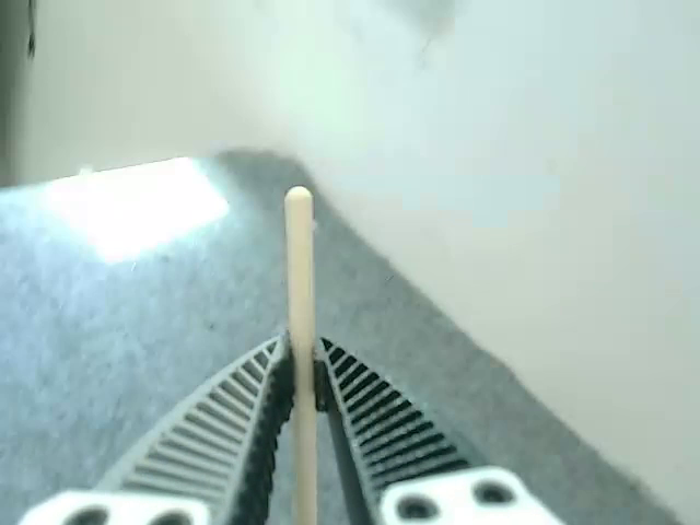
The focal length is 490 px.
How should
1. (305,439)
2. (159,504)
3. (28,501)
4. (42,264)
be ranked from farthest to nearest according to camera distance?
(42,264)
(28,501)
(305,439)
(159,504)

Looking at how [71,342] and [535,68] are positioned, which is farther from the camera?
[535,68]

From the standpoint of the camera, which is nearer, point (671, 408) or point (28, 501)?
point (28, 501)

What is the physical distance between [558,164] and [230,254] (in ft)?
1.01

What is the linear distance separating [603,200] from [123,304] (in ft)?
1.33

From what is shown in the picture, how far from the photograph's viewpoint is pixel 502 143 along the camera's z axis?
484 millimetres

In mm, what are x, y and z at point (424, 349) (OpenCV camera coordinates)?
(67, 73, 432)

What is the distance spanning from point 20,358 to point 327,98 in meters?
0.44

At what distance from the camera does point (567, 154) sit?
44.8 cm

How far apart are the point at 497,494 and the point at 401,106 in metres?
0.52

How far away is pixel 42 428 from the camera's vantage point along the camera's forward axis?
11.27 inches

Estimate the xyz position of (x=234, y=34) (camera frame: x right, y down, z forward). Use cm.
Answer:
(-15.8, -32.1, 68.7)

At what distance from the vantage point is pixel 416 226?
1.877ft

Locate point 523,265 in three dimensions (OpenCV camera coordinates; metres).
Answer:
(0.178, -0.001, 0.502)

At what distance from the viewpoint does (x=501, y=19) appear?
0.45m

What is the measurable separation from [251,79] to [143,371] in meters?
0.49

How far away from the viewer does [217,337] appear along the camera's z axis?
36.7 centimetres

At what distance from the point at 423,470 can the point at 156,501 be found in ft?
0.14

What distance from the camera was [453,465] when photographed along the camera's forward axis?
0.275 feet

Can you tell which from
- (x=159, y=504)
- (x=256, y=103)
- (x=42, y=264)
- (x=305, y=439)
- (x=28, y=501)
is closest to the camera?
(x=159, y=504)

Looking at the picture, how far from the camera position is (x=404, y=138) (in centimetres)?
55.4

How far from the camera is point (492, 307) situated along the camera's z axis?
53.6 centimetres
